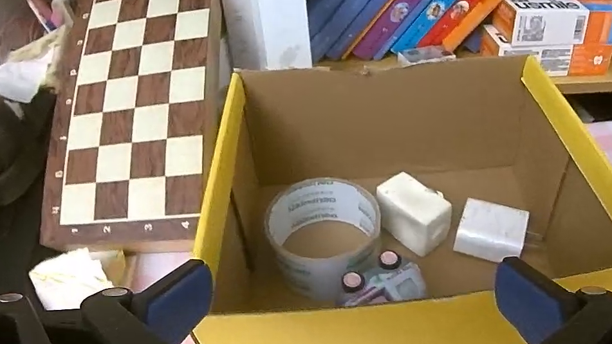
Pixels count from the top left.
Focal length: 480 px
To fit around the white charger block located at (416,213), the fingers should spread 2.5 inches.
